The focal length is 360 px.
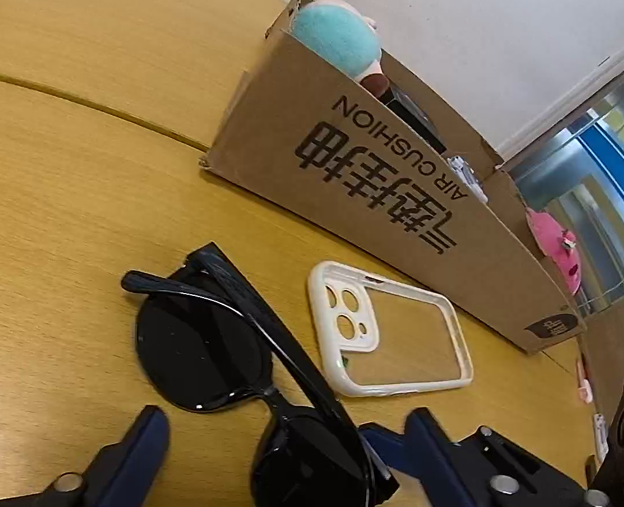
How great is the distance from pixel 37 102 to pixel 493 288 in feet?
1.167

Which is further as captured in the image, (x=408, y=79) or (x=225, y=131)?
(x=408, y=79)

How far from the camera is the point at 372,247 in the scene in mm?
240

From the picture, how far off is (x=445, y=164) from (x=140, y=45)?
0.260 metres

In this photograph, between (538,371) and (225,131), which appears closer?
(225,131)

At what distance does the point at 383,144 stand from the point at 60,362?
17.7 centimetres

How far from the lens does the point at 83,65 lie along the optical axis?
189mm

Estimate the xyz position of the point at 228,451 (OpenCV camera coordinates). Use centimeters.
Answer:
(-3.2, 7.5, 11.8)

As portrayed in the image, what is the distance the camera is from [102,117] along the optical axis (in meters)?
0.174

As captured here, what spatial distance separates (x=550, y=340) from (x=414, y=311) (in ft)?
0.786

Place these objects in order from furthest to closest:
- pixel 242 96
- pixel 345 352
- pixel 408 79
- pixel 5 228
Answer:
1. pixel 408 79
2. pixel 345 352
3. pixel 242 96
4. pixel 5 228

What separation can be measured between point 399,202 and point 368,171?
31 millimetres

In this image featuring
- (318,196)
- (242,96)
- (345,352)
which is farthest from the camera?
(318,196)

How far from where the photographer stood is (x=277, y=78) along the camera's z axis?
5.99 inches

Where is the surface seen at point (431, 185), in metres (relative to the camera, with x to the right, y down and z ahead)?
(0.069, -0.041, 0.197)

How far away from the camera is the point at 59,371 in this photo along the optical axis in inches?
3.77

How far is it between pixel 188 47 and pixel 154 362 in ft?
0.974

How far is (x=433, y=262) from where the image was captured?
9.83 inches

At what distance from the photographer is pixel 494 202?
55.5 cm

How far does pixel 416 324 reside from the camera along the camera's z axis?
0.794 ft

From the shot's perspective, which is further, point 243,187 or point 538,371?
point 538,371

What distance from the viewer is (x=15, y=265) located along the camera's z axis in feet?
0.340

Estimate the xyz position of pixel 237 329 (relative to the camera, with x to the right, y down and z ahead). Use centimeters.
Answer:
(-3.2, 3.2, 14.6)
